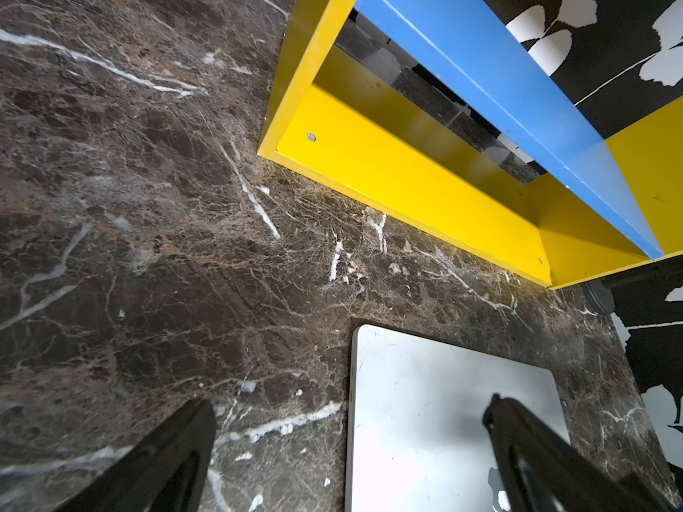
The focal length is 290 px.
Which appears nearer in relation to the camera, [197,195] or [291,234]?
[197,195]

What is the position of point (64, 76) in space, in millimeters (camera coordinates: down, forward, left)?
(-109, 189, 179)

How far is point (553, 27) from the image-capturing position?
45.3 centimetres

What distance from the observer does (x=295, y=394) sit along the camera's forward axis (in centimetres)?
19.8

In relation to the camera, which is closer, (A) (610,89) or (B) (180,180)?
(B) (180,180)

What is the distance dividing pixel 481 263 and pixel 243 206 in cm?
31.4

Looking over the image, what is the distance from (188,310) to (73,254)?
0.209 ft

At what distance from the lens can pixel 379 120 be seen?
35.0 cm

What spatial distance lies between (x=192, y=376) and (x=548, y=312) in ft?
1.626

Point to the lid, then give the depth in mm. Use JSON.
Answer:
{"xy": [418, 399], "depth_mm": 234}

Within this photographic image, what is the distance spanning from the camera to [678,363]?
55.6 centimetres

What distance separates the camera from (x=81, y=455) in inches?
5.43

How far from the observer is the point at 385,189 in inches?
12.25

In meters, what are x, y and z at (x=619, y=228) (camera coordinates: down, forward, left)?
(-0.029, 0.316, -0.318)

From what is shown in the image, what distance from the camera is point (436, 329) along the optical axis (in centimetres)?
29.3

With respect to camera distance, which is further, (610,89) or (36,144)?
(610,89)

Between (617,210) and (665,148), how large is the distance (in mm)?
200

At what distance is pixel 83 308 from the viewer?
6.14 inches
